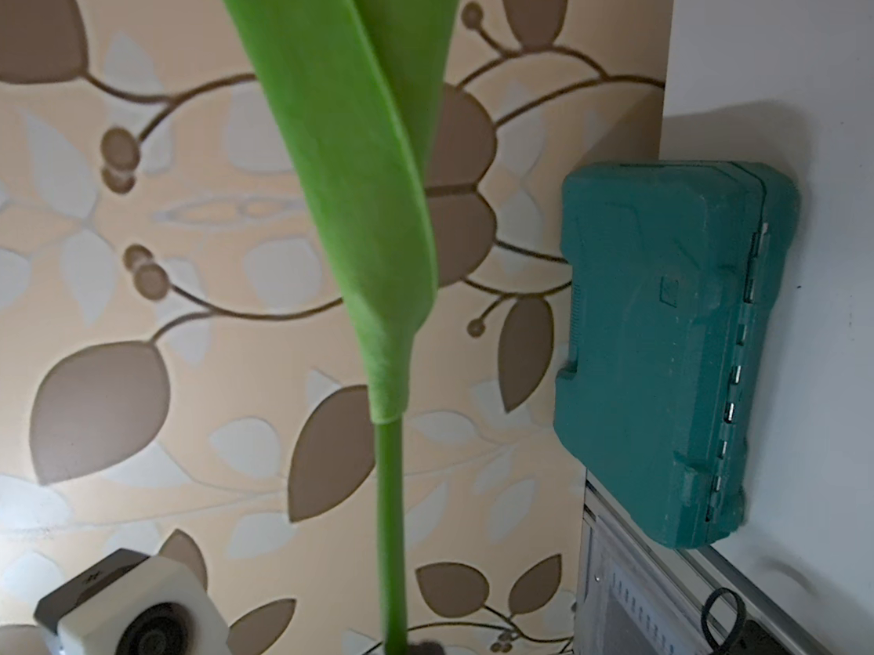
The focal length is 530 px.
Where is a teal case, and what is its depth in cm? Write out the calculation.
Position in the image: (673, 233)
Edge pixels: (668, 546), (682, 162)
Size in pixels = √((682 − 668)² + (546 − 162)²) = 384 px
Physical size ≈ 23.8 cm
Depth = focal length × physical size ÷ size in pixels = 530 × 23.8 ÷ 384 = 32.8 cm
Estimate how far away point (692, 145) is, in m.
0.367
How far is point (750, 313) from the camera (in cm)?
31.5
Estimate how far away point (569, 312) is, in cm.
50.9
